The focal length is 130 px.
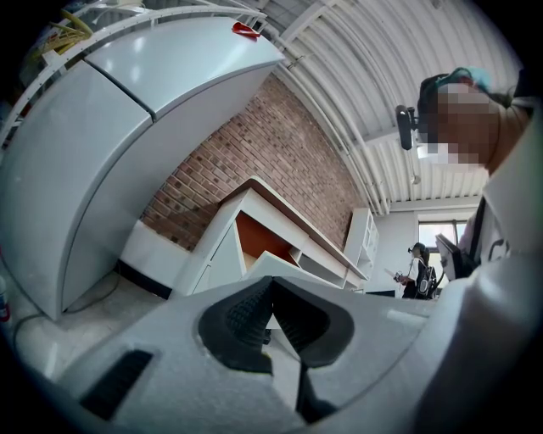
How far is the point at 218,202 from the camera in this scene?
2.836ft

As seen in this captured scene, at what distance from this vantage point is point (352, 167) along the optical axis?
2.02m

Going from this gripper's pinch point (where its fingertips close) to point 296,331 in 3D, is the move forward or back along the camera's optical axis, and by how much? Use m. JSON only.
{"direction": "back", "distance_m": 0.037}

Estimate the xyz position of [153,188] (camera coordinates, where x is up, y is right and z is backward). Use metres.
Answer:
(0.135, -0.623, -0.523)

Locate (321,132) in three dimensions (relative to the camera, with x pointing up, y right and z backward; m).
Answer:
(1.223, 0.727, -1.661)

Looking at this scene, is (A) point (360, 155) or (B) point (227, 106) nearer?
(B) point (227, 106)

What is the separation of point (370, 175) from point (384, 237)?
1.44 meters

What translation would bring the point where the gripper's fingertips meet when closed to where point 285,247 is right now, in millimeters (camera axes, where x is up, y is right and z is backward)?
(-93, 49, -438)

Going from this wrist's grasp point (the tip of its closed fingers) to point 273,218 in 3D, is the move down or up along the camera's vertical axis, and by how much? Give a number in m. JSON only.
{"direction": "up", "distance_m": 0.040}

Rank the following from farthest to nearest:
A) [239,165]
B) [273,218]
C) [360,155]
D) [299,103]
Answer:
1. [360,155]
2. [299,103]
3. [239,165]
4. [273,218]

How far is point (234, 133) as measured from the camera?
0.93 metres

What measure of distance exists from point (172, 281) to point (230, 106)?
113.6 cm

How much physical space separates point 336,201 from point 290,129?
1.17 metres

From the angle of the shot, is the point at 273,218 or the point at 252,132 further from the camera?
the point at 252,132

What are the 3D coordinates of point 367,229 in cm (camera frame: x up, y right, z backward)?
(-23.4, 149.2, -173.7)

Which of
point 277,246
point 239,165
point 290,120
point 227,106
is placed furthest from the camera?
point 290,120

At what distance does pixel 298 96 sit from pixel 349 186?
167.5cm

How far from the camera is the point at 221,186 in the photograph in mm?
877

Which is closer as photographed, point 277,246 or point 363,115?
point 277,246

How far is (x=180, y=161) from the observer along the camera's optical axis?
2.101 feet

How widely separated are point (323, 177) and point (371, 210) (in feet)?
7.11

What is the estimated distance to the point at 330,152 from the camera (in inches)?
69.38

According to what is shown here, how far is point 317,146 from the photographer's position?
5.157 feet

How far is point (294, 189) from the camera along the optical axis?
1284mm

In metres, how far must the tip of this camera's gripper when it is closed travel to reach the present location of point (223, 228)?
0.30

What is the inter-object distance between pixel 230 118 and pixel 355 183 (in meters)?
2.48

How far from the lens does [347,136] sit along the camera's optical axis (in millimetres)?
1578
